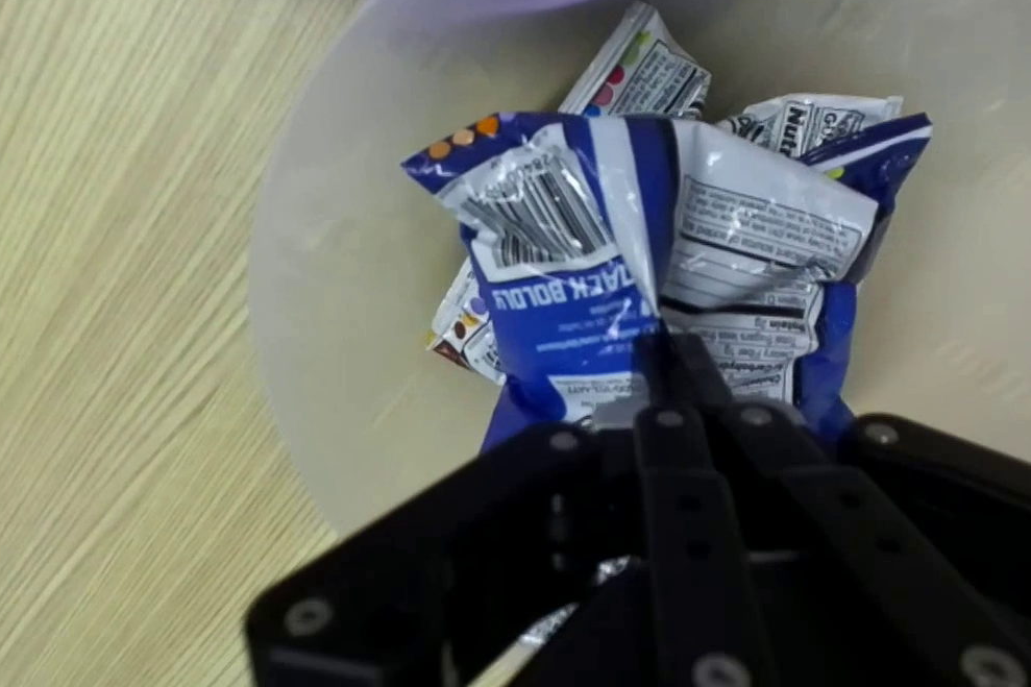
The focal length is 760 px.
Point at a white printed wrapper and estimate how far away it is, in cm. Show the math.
Pixel: (795, 122)
Opposite edges: (805, 94), (819, 146)
Span in the image = sqrt((819 - 805)^2 + (146 - 94)^2) = 54 px
Physical span: about 1.5 cm
Distance from the camera = focal length * physical span / span in the image = 760 * 1.5 / 54 = 21.1 cm
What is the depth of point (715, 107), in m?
0.235
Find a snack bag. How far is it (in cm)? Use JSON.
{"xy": [642, 78], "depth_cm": 21.2}
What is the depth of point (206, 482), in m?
0.327
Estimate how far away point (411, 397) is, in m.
0.240
